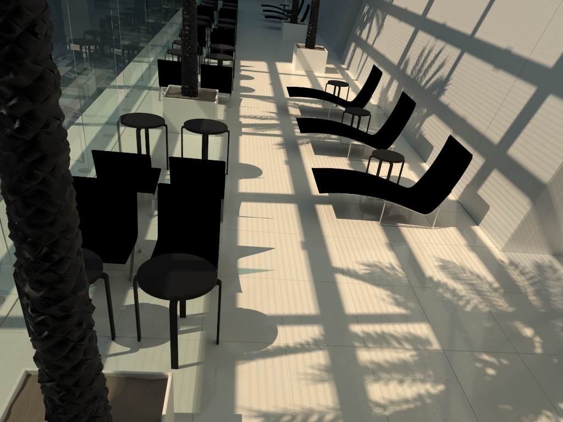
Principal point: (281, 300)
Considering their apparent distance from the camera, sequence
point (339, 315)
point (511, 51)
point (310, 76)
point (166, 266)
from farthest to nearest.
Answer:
point (310, 76)
point (511, 51)
point (339, 315)
point (166, 266)

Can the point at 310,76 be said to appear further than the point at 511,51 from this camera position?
Yes

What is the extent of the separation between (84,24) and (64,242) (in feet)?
17.6

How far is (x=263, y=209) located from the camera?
23.3 ft

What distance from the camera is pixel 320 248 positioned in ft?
20.8

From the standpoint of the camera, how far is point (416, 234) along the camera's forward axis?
698cm

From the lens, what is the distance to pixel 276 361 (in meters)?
4.51

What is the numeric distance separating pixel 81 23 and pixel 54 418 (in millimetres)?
5483

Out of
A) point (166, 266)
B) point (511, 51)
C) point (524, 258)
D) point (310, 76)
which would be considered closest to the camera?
point (166, 266)

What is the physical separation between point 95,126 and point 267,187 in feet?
8.71

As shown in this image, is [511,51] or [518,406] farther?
[511,51]

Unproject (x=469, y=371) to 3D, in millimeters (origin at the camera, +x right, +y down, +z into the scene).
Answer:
(1844, 698, 4709)

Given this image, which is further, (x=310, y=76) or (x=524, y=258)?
(x=310, y=76)

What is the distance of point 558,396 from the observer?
4.56 metres

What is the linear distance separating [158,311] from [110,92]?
3408mm

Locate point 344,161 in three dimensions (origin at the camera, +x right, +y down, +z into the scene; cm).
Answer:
(120, -264, 913)

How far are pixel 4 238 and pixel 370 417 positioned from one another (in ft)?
12.2

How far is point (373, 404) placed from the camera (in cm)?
422

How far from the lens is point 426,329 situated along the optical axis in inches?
204

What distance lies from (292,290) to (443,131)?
18.8 feet

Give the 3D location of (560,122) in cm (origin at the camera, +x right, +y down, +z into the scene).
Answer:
(366, -233, 629)

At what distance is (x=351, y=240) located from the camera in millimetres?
6614

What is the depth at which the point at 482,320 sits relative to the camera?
17.8 ft
